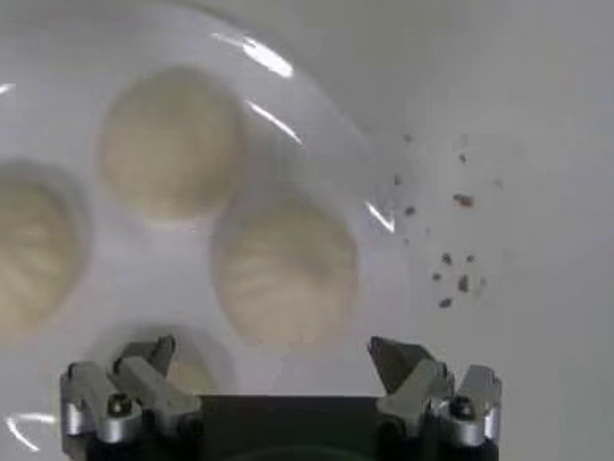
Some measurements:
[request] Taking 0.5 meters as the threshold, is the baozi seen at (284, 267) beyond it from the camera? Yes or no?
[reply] no
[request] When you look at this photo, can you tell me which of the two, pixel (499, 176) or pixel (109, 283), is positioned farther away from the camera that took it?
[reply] pixel (499, 176)
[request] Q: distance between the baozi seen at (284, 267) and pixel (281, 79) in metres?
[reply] 0.112 meters
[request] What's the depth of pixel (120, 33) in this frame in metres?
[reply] 0.282 meters
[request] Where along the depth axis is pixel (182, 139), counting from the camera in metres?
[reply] 0.297 meters
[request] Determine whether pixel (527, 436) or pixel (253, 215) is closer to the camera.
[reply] pixel (253, 215)
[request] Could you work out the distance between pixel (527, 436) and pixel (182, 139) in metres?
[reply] 0.298 meters
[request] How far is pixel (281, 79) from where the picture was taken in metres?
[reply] 0.308 meters
